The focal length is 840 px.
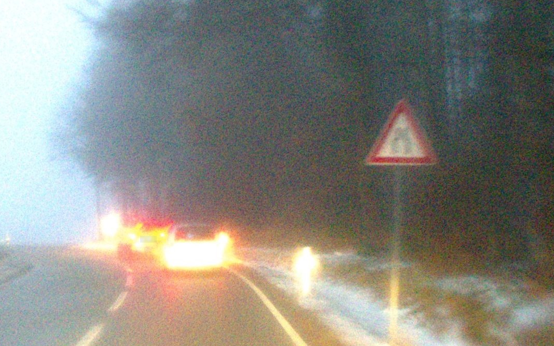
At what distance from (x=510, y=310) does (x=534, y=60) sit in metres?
5.74

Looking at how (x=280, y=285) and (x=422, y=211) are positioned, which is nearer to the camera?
(x=280, y=285)

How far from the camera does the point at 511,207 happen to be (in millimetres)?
18048

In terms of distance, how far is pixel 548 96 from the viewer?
49.2 feet

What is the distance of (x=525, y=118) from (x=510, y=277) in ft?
9.36

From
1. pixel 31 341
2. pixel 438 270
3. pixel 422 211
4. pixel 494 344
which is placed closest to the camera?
pixel 31 341

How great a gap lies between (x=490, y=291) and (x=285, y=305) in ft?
12.0

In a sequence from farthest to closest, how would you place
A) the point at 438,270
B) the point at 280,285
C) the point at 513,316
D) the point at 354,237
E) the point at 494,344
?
the point at 354,237
the point at 438,270
the point at 280,285
the point at 513,316
the point at 494,344

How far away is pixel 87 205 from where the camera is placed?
173 feet

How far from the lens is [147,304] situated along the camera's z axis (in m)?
15.4

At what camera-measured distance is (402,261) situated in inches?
941

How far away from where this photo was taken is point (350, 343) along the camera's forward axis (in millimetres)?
10344

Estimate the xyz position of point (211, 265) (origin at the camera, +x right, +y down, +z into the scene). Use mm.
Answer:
(-1741, 2350, 22213)

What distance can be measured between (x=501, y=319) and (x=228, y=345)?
4.74 meters

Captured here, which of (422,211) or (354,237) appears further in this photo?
(354,237)

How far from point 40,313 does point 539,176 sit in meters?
9.16

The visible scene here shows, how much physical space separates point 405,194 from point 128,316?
35.4 ft

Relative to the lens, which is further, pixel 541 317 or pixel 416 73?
pixel 416 73

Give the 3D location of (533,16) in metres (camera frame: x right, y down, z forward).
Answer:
(5.06, -2.94, 17.34)

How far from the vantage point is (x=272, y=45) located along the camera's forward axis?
146ft

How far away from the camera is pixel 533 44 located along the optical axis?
17.3 metres

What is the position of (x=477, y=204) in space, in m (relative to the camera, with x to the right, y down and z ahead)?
(4.46, 0.68, 19.19)

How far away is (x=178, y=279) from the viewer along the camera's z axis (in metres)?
22.0
